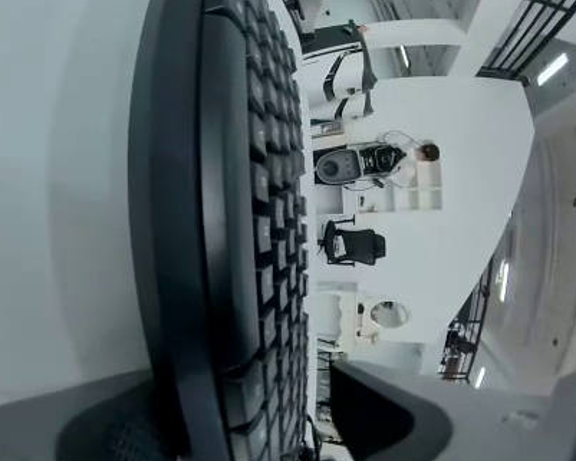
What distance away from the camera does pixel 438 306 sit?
9.056 feet

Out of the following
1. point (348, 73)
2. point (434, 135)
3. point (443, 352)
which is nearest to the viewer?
point (348, 73)

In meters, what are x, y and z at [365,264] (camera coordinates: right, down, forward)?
(1.113, 0.477, 3.027)

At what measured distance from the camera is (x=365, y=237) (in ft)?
9.445

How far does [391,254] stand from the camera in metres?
2.907

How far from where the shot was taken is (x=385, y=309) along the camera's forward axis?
305.1 centimetres

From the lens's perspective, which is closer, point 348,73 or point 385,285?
point 348,73

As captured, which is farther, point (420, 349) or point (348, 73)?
point (420, 349)

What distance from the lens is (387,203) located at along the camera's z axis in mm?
2837

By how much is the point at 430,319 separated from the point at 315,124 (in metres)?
3.139

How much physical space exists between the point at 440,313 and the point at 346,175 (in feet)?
8.114

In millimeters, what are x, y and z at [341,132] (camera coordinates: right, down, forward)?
(653, -1180, 2542)

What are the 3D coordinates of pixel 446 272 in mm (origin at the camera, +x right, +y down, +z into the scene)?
(2213, 525, 2699)

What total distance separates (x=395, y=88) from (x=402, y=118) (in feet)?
1.467

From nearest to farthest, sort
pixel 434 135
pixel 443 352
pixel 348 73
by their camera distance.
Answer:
1. pixel 348 73
2. pixel 434 135
3. pixel 443 352

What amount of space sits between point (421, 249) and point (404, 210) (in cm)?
57.9

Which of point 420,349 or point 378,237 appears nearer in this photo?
point 378,237

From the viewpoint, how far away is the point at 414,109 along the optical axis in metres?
2.595

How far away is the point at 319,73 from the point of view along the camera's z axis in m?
1.846

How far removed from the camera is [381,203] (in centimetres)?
286.2

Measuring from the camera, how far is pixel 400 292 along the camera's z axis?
291.8 centimetres

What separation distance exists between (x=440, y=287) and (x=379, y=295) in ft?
2.875

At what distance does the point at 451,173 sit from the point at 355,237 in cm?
156.5
